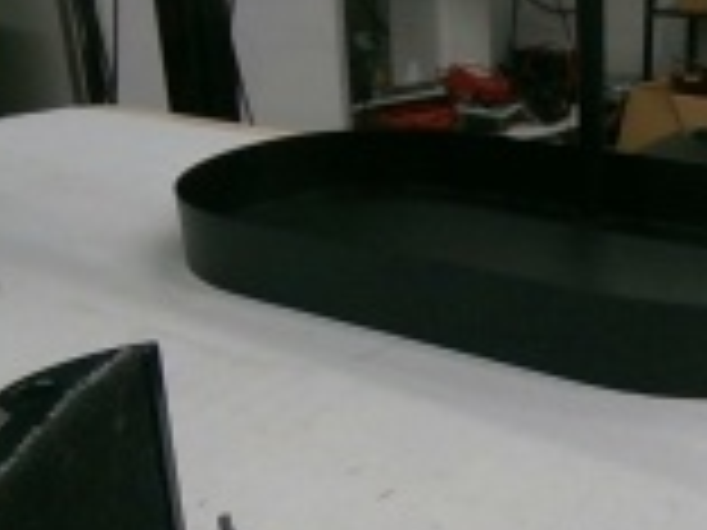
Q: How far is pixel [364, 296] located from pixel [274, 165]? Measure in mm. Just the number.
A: 157
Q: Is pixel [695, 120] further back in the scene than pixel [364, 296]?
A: yes
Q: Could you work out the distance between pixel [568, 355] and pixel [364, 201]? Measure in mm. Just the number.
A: 207
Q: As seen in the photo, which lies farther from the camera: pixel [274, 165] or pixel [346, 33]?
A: pixel [346, 33]
